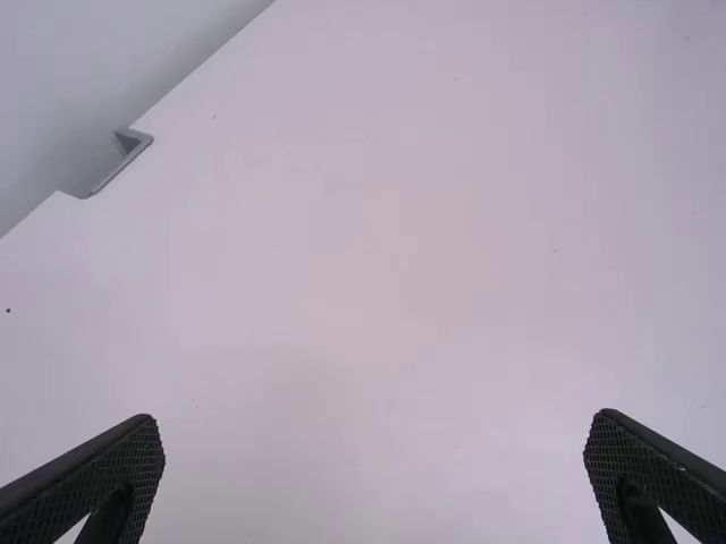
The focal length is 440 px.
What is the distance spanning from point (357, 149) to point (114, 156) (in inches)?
8.01

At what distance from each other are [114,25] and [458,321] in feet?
1.06

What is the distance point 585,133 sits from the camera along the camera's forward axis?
0.895 feet

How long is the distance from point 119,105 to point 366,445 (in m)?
0.32

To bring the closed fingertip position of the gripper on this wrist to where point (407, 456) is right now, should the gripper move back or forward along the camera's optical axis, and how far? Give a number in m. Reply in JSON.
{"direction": "forward", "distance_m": 0.083}

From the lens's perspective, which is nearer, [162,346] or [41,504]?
[41,504]

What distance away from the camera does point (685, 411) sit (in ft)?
0.58

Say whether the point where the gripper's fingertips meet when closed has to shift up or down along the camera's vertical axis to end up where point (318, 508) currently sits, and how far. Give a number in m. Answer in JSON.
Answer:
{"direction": "down", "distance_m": 0.056}

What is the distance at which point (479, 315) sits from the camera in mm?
210

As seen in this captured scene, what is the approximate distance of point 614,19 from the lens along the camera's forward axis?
340 millimetres

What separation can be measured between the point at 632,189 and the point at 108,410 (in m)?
0.29

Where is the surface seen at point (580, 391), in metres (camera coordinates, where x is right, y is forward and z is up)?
(0.087, 0.186, -0.049)

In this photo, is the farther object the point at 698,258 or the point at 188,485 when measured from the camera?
the point at 698,258

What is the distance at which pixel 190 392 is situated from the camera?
0.665 ft

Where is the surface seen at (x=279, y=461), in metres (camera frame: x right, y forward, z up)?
(-0.038, 0.182, -0.077)

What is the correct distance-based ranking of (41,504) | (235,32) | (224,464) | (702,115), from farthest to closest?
(235,32) → (702,115) → (224,464) → (41,504)

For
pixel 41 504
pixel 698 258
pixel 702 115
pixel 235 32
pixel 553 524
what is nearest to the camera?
pixel 41 504

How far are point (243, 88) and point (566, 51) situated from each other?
244 mm

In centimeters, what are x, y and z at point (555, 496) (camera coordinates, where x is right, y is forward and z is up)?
(6.9, 16.5, -8.3)

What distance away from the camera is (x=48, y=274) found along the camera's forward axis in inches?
9.98

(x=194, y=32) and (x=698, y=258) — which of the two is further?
(x=194, y=32)

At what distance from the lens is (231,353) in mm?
212

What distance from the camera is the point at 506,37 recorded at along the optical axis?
34.1cm

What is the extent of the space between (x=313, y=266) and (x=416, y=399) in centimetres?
8.9

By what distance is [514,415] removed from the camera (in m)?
0.18

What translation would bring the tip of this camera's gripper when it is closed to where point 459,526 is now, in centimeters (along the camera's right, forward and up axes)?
(3.2, 6.8, -5.8)

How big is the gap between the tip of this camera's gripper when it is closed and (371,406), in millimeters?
99
